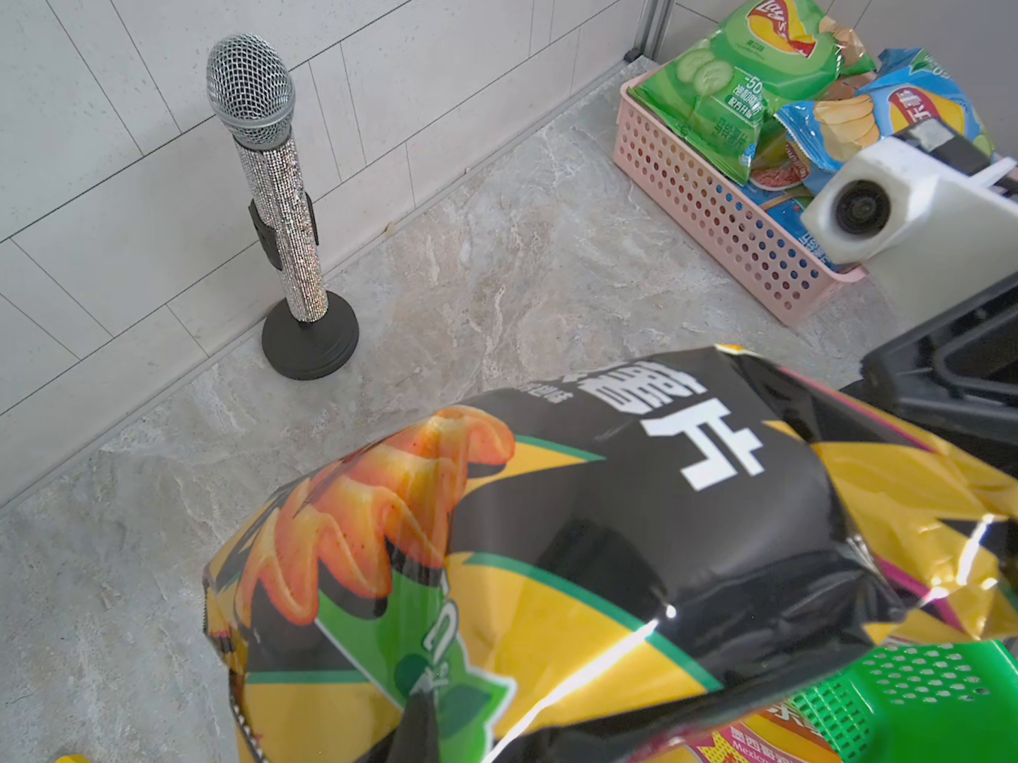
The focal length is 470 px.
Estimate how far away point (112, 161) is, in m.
0.405
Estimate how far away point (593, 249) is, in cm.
58.1
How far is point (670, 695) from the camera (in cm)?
6.9
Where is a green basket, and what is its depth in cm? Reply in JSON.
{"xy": [944, 728], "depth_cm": 34.0}
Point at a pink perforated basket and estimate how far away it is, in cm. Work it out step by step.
Location: (784, 274)
Edges: (619, 114), (825, 298)
Apparent span = √((825 - 619)² + (298 - 114)²) = 276 px
Real span ≈ 31.2 cm
Depth = focal length · real span / apparent span = 470 · 31.2 / 276 = 53.1 cm
